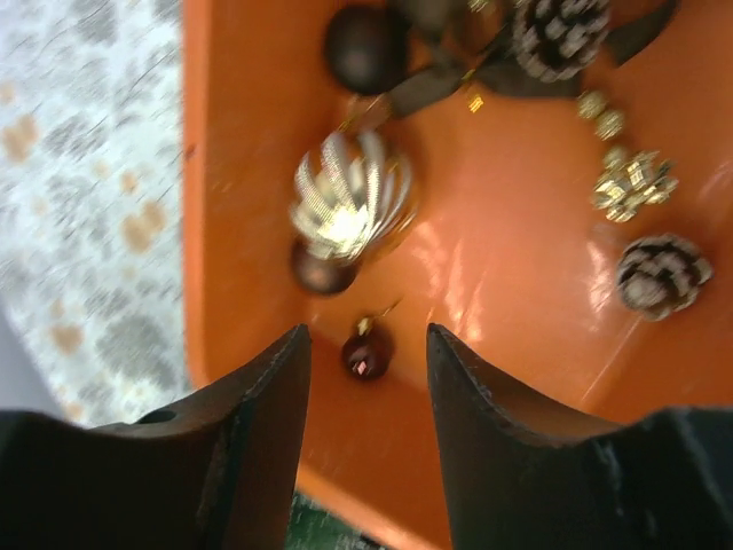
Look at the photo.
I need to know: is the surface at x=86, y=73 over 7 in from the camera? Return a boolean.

True

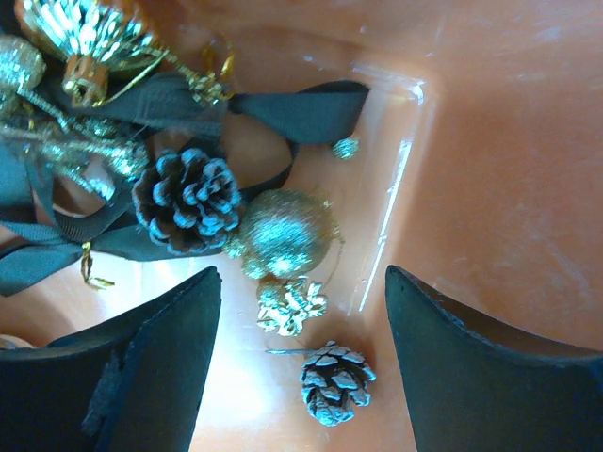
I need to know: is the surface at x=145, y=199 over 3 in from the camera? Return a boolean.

True

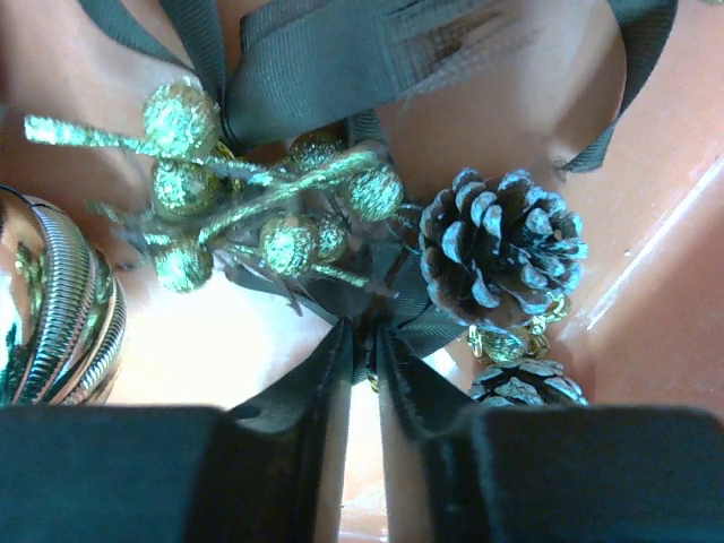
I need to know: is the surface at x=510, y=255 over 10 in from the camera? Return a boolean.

False

